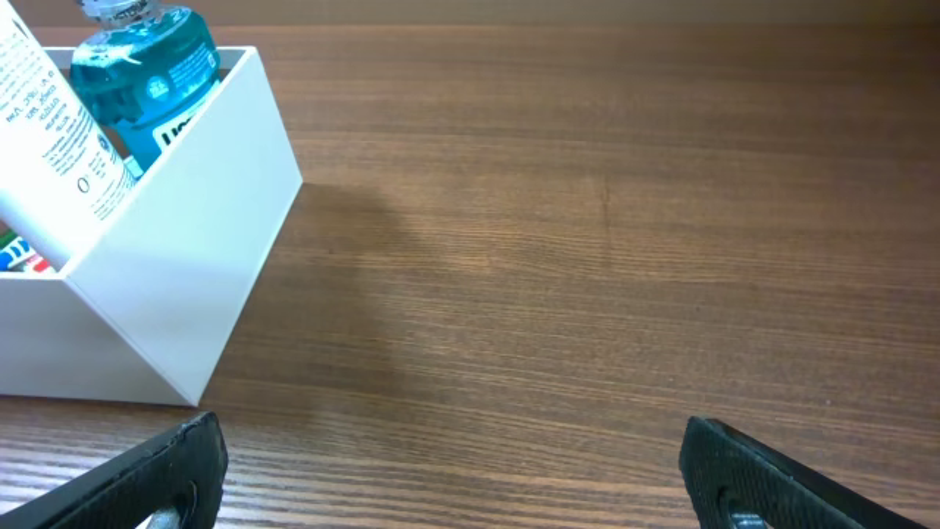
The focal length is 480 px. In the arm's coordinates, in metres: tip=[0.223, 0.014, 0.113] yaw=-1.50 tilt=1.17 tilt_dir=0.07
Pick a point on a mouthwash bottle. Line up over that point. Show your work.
Mouthwash bottle: pixel (144, 65)
Spot straight below the gripper: below the image
Offset right in the image: about -0.150 m
Offset up in the image: about 0.177 m
Image right, in the arm's axes = (cos(yaw), sin(yaw)) = (cos(-1.50), sin(-1.50)) = (0.071, -0.997)
Image up, in the arm's axes = (-sin(yaw), cos(yaw)) = (0.997, 0.071)
Move = offset right * image right + offset up * image up = -0.150 * (0.071, -0.997) + 0.177 * (0.997, 0.071) = (0.166, 0.162) m
New position = tip + move = (0.223, 0.014) + (0.166, 0.162) = (0.389, 0.176) m
Distance to move = sqrt(0.166^2 + 0.162^2) = 0.232 m
Already lined up (within 0.02 m)? 0.232 >= 0.02, so no
